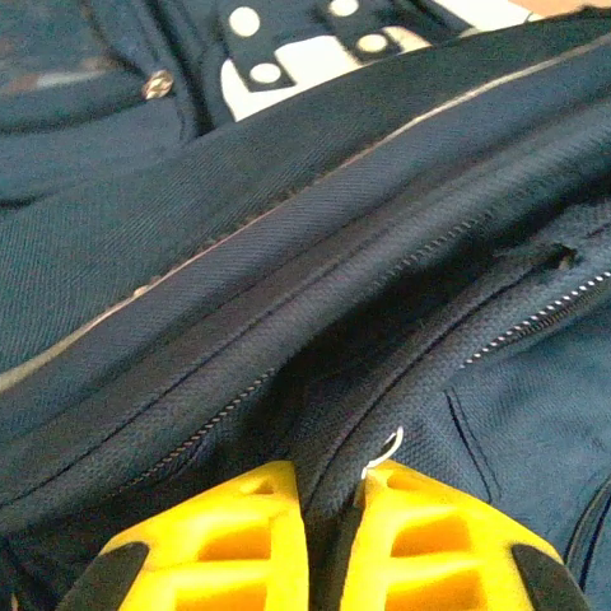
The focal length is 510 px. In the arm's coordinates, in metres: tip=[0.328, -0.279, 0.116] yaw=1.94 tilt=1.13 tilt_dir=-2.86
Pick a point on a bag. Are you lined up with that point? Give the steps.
Bag: at (447, 245)
Spot straight below the gripper: (309, 491)
Offset right in the image: about 0.018 m
Offset up in the image: about 0.033 m
Image right, in the arm's axes = (cos(yaw), sin(yaw)) = (cos(1.94), sin(1.94)) = (-0.361, 0.933)
Image up, in the arm's axes = (-sin(yaw), cos(yaw)) = (-0.933, -0.361)
Move = offset right * image right + offset up * image up = 0.018 * (-0.361, 0.933) + 0.033 * (-0.933, -0.361) = (-0.037, 0.005) m
Goal = tip + move = (0.328, -0.279) + (-0.037, 0.005) = (0.291, -0.274) m
Length of the move = sqrt((-0.037)^2 + 0.005^2) = 0.037 m
Lined up (within 0.02 m)? 0.037 >= 0.02, so no
